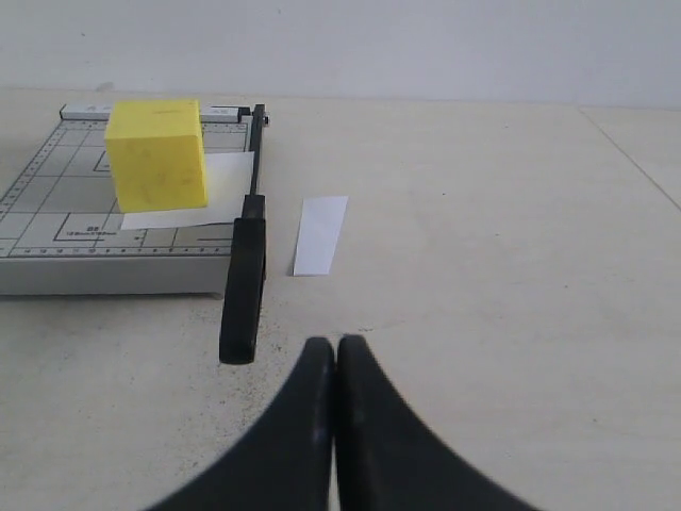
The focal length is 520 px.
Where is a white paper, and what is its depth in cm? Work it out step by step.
Location: (322, 212)
Edges: (299, 232), (337, 238)
Apparent size = √((337 - 299)² + (238 - 232)²) = 38 px
Physical size ≈ 3.2 cm
Distance = focal length × physical size / apparent size = 520 × 3.2 / 38 = 43.8 cm
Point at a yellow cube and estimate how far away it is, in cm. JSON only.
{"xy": [154, 138], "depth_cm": 35.2}
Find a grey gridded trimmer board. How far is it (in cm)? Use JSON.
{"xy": [65, 245], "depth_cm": 35.0}
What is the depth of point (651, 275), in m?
0.415
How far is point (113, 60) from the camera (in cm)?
62.6
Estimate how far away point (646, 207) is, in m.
0.493
